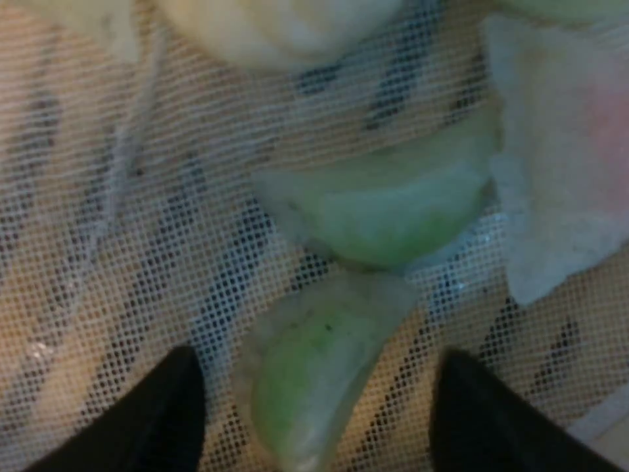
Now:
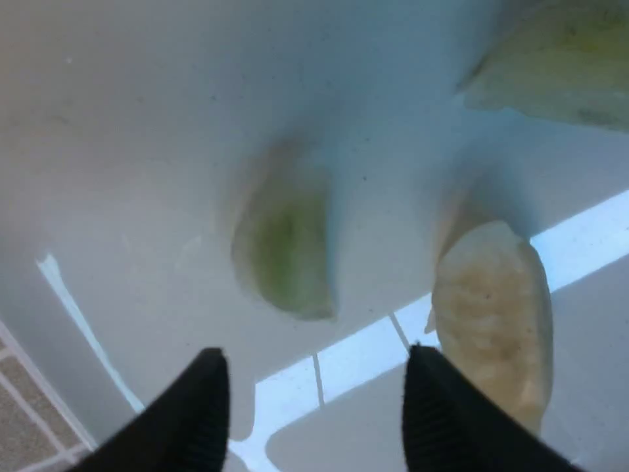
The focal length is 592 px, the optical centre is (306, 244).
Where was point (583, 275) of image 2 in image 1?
out of view
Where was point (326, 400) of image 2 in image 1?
out of view
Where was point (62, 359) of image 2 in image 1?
out of view
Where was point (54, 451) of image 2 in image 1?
out of view
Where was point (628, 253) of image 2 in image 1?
out of view
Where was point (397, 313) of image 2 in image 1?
out of view
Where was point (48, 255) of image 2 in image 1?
out of view
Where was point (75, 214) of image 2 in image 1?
out of view
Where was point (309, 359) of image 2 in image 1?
out of view
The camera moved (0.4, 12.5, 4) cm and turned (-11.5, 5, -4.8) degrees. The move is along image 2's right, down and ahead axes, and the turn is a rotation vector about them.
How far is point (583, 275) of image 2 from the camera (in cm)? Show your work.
Same point in image 1: out of view, so can't triangulate
Estimated depth ~ 17.6 cm
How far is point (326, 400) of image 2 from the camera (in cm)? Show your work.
Same point in image 1: out of view, so can't triangulate
Estimated depth ~ 18.0 cm
